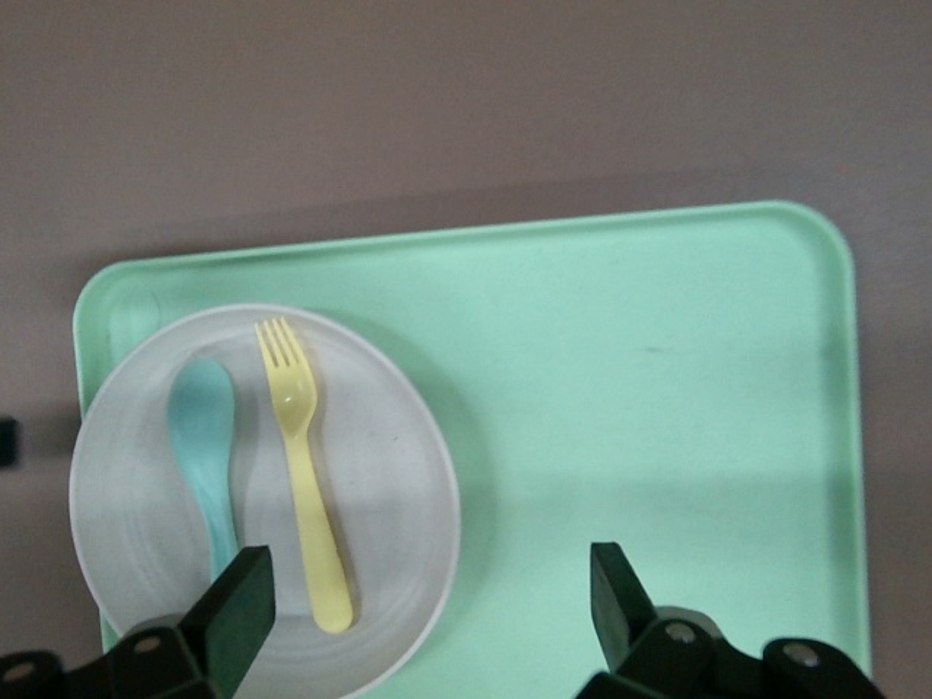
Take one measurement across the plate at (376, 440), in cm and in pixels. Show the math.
Physical size ≈ 19.4 cm
Edges: (92, 406), (447, 594)
Size in pixels = √((447 − 92)² + (594 − 406)²) = 402 px
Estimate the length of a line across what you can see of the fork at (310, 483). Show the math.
Physical size ≈ 15.9 cm
Edges: (277, 317), (340, 631)
Size in pixels = √((340 − 277)² + (631 − 317)²) = 320 px
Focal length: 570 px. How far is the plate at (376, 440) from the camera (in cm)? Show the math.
Distance = focal length × physical size / size in pixels = 570 × 19.4 / 402 = 27.5 cm
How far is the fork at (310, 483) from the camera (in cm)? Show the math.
Distance = focal length × physical size / size in pixels = 570 × 15.9 / 320 = 28.3 cm
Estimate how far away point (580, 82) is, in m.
0.26
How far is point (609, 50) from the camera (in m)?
0.26
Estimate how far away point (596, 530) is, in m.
0.27
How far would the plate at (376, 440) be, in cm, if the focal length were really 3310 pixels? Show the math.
Distance = focal length × physical size / size in pixels = 3310 × 19.4 / 402 = 159.7 cm
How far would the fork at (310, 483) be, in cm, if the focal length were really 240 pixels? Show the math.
Distance = focal length × physical size / size in pixels = 240 × 15.9 / 320 = 11.9 cm
